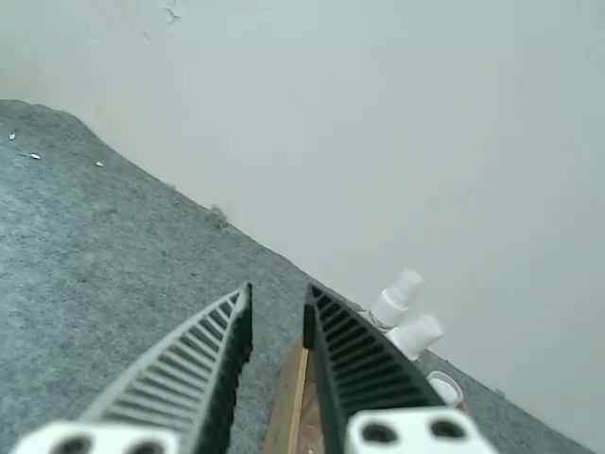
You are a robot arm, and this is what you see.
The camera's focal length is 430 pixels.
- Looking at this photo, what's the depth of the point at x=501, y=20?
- roughly 40.1 cm
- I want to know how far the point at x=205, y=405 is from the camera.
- roughly 8.5 cm
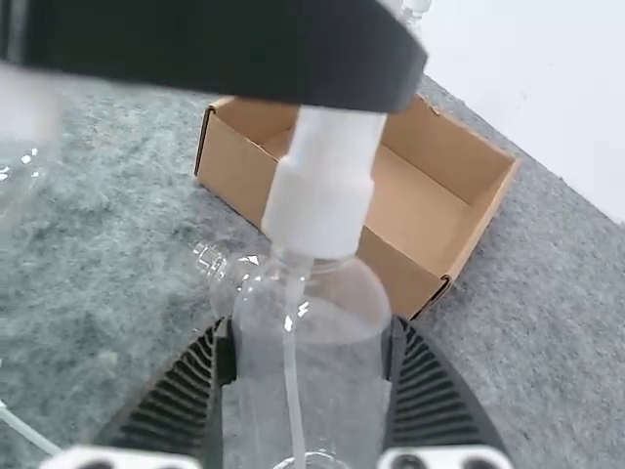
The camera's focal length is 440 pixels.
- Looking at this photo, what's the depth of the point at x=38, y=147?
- roughly 25.2 cm
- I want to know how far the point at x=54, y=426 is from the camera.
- roughly 16.9 cm
